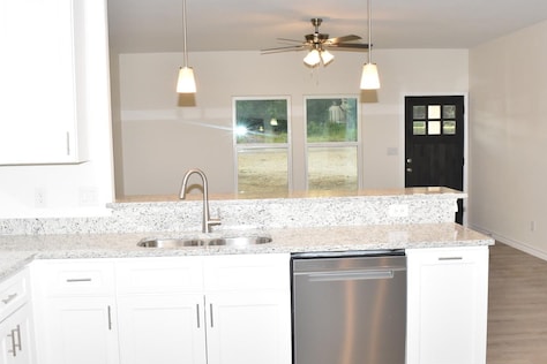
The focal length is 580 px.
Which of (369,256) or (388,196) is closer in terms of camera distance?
(369,256)

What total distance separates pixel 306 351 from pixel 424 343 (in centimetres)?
62

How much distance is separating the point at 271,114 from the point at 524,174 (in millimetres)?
3202

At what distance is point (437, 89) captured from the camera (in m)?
7.99

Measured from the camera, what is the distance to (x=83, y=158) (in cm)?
328

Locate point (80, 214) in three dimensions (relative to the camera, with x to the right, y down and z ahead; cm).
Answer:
(-116, 20, 341)

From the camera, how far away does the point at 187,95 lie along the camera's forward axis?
24.7ft

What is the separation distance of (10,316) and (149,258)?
68cm

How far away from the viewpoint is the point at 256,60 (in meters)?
7.67

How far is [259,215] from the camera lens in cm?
344

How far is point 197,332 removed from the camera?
2879 millimetres

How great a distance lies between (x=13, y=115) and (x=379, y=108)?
5.67 m

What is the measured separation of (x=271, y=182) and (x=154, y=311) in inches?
199

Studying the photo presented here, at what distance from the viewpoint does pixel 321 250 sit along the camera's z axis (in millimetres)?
2877

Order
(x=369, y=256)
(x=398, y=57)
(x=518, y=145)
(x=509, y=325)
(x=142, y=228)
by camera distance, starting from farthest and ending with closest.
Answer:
(x=398, y=57), (x=518, y=145), (x=509, y=325), (x=142, y=228), (x=369, y=256)

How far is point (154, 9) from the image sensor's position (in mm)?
5033

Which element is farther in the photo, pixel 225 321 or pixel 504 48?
pixel 504 48

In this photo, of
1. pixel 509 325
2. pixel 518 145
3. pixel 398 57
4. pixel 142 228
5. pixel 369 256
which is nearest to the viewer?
pixel 369 256

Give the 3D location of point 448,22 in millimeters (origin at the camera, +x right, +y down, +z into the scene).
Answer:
(1809, -1655, 6040)

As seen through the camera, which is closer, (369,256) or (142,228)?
(369,256)

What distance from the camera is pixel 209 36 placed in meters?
6.44

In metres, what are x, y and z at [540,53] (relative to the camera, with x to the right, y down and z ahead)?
(2.80, -1.35, 6.14)

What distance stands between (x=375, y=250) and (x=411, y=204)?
27.0 inches
